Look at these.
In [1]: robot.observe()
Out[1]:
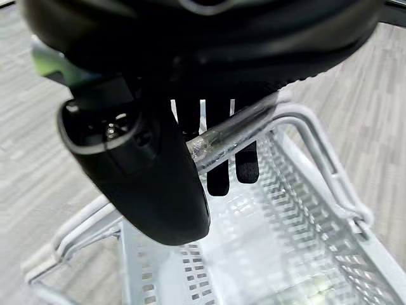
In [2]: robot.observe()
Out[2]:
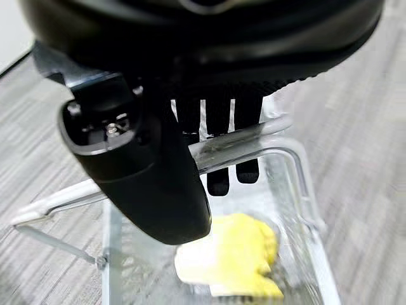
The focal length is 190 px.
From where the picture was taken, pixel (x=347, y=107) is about 74.2 cm away.
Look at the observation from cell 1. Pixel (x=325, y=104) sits 99.4 cm from the camera.
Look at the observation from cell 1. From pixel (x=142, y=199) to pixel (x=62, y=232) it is 10.6 cm.
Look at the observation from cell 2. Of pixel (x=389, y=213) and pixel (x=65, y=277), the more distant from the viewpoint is pixel (x=65, y=277).
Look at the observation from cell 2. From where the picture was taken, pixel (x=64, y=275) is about 72.9 cm away.
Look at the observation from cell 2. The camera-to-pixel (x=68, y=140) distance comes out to 6.6 cm.
